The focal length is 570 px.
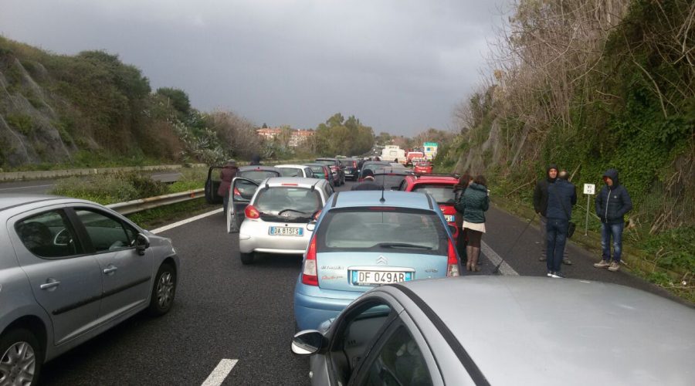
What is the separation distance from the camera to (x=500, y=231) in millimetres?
15203

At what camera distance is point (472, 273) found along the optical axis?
900 cm

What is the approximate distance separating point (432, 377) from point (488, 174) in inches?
1227

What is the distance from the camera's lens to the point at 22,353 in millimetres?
3951

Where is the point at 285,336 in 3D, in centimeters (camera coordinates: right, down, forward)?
(-63, 144, 573)

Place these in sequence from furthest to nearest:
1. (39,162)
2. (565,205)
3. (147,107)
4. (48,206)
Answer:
(147,107) → (39,162) → (565,205) → (48,206)

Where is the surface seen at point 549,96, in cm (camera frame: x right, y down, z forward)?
(799, -384, 2253)

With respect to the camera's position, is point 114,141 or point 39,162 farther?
point 114,141

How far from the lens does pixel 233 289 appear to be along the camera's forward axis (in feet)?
25.3

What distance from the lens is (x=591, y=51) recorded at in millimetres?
16781

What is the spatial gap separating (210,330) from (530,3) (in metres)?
18.0

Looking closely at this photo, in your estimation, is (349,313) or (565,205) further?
(565,205)

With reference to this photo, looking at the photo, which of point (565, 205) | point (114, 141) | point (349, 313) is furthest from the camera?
point (114, 141)

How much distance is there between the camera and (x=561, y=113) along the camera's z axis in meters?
21.4

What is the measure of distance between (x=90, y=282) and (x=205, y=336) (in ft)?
4.32

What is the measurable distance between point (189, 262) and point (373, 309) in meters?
6.78

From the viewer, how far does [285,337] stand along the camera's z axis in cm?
568

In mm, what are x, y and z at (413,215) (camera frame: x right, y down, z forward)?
(668, 223, 5762)

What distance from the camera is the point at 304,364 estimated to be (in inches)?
195

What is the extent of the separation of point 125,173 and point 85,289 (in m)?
11.5

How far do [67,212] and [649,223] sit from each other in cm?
1241

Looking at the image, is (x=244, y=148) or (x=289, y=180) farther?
(x=244, y=148)

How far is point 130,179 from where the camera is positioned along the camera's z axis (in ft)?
49.8
